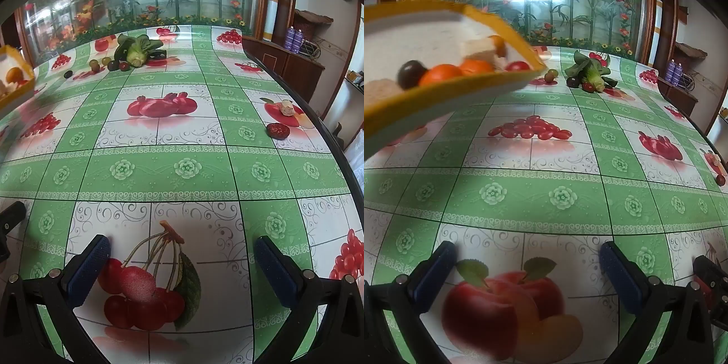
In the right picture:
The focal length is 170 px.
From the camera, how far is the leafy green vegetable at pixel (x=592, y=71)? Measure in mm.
Approx. 305 mm.
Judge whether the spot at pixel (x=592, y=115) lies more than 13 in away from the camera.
No.
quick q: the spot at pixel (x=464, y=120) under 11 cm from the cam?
No.
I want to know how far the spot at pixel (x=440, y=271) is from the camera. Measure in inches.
Approx. 2.8 in.
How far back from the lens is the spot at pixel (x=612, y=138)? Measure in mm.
Approx. 202 mm.
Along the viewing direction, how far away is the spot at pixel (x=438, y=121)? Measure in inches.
Approx. 8.1 in.
